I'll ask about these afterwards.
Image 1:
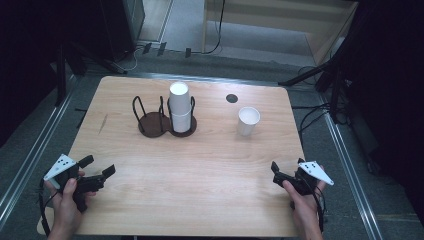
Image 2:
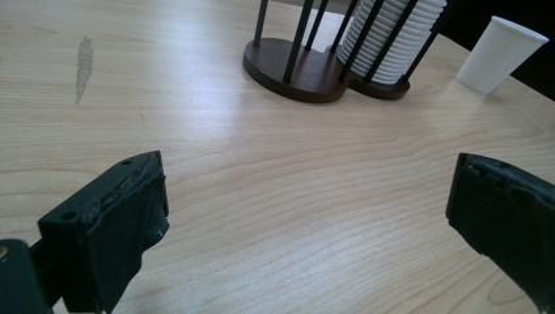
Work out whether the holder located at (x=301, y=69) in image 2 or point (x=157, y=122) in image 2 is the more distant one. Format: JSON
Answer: {"answer": "holder located at (x=301, y=69) in image 2"}
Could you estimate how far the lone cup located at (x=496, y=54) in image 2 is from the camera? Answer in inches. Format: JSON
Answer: {"answer_in": 15.6}
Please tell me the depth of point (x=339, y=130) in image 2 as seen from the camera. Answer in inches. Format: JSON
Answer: {"answer_in": 9.4}
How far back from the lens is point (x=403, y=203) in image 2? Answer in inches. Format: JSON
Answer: {"answer_in": 7.6}
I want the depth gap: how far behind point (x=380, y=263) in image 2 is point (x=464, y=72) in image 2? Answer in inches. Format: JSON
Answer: {"answer_in": 11.3}
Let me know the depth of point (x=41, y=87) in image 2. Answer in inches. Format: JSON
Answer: {"answer_in": 6.9}
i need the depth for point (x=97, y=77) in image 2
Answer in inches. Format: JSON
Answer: {"answer_in": 7.7}
